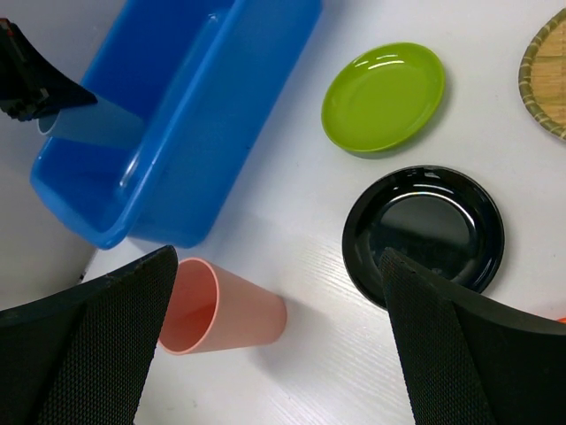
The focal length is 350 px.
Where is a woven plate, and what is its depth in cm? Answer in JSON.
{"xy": [543, 64], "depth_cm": 32.2}
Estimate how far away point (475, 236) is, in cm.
31.0
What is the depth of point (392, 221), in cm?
36.1
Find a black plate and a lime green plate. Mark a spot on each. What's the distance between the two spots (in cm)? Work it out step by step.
Black plate: at (429, 212), depth ≈ 34.3 cm
Lime green plate: at (386, 95), depth ≈ 42.0 cm
Difference across the image ≈ 14.4 cm
Depth difference = 42.0 − 34.3 = 7.7 cm
Distance = √(difference across the image² + depth difference²) = √(14.4² + 7.7²) = 16.3 cm
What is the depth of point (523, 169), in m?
0.316
